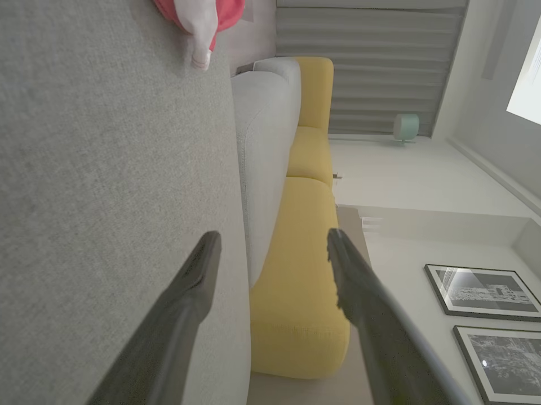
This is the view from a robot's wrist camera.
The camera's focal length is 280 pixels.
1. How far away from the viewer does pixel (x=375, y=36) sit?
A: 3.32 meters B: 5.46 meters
A
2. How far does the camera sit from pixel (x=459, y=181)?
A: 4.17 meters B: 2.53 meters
B
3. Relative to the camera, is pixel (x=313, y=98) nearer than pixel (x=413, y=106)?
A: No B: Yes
B
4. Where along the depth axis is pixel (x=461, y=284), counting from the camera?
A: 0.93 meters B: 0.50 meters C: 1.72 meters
C
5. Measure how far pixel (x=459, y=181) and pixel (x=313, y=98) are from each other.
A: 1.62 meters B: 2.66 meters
A
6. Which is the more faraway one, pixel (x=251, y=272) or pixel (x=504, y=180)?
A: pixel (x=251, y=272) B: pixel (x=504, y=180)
B
